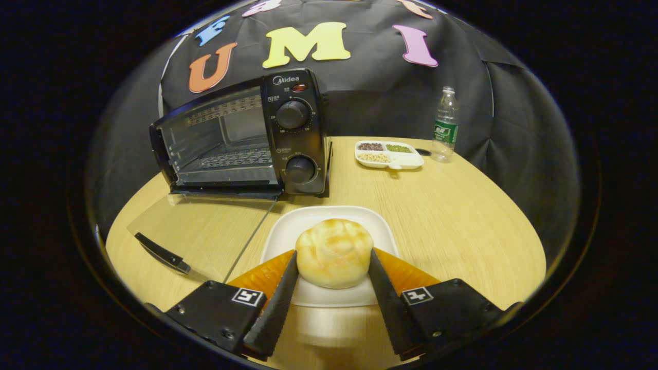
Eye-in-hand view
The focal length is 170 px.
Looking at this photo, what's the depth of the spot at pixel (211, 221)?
About 209 mm

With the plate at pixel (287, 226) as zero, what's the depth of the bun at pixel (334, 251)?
About -76 mm

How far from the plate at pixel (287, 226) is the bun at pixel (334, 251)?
About 96 mm

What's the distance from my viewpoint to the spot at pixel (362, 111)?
About 526 mm

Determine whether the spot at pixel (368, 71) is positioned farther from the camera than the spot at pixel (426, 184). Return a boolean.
True

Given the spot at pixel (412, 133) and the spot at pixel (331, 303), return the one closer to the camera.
The spot at pixel (331, 303)

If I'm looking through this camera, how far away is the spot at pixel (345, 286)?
About 114 mm

